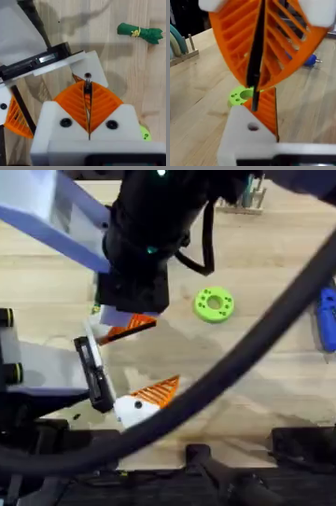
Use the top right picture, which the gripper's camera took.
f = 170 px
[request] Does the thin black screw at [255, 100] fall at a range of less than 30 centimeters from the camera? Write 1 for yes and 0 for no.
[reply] 1
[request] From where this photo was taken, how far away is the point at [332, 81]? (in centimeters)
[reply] around 47.9 centimeters
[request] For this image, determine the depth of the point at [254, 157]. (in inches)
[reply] around 3.9 inches
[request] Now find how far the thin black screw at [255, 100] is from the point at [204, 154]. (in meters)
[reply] around 0.246 meters
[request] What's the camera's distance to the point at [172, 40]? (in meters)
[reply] around 0.539 meters
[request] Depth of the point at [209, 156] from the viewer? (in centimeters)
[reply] around 30.7 centimeters
